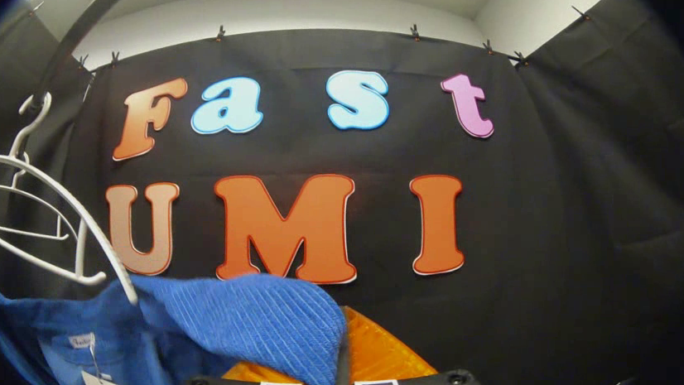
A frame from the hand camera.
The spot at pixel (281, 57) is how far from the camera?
roughly 852 mm
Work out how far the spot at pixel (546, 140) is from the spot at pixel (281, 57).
roughly 1130 mm
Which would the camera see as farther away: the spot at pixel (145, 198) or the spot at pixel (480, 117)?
the spot at pixel (480, 117)
